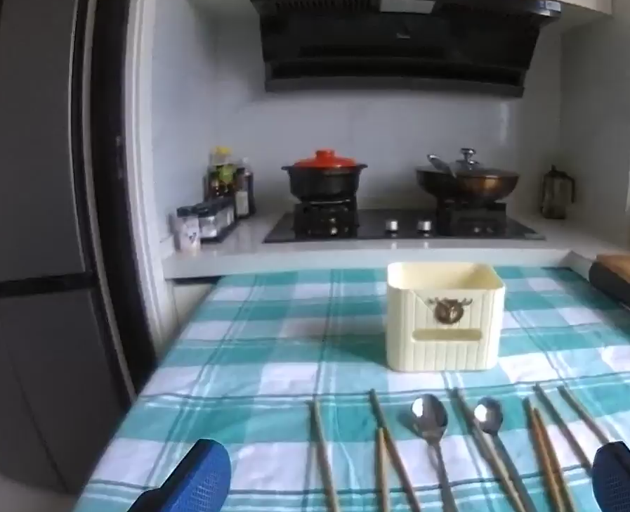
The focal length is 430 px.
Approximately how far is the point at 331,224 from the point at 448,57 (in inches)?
26.66

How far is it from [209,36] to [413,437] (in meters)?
1.400

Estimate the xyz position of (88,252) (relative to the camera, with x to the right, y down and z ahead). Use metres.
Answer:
(-0.572, -0.029, 0.987)

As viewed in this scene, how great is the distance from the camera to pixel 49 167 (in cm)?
94.0

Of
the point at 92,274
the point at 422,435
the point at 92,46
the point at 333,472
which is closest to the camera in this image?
the point at 333,472

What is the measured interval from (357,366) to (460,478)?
0.261 m

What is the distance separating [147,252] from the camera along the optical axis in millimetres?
982

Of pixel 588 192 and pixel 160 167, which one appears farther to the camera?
pixel 588 192

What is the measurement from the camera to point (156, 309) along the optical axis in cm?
101.5

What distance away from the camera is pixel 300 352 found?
0.665 m

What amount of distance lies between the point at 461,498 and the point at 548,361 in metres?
0.324

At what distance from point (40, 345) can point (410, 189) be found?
1331 millimetres

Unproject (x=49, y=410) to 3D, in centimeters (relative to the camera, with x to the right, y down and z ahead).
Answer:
(-87.4, 43.2, 113.4)

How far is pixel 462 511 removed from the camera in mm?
330

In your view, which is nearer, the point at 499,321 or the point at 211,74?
the point at 499,321

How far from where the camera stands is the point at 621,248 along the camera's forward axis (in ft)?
3.212

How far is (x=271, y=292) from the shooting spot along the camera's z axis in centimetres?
93.8

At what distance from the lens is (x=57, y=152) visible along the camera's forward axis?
0.929 m

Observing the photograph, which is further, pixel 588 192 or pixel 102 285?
pixel 588 192

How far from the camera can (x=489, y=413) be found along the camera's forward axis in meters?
0.447

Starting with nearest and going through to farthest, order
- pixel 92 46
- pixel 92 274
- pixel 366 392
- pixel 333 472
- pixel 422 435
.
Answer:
pixel 333 472 < pixel 422 435 < pixel 366 392 < pixel 92 46 < pixel 92 274

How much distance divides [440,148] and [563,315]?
0.914 metres

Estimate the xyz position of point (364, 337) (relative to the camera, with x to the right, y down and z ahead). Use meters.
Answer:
(0.081, 0.133, 0.703)
